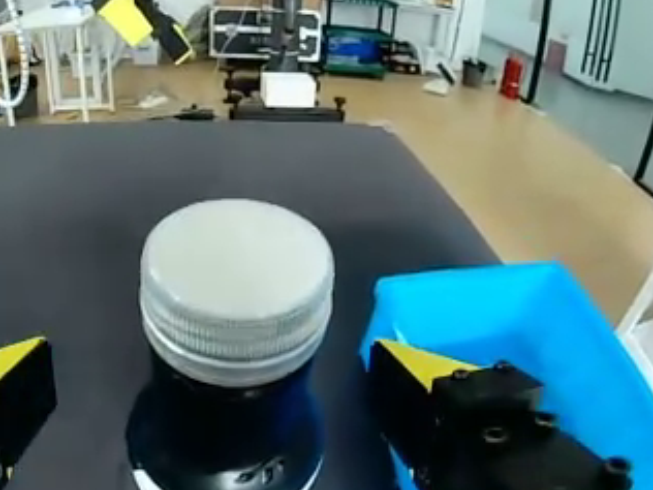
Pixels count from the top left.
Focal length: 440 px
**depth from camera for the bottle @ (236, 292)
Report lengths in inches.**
3.0

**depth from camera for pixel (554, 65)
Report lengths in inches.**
136.0

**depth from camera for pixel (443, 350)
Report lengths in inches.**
12.8

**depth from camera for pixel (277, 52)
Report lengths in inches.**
92.3

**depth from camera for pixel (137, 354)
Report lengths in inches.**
11.1

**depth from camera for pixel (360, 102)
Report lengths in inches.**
124.1

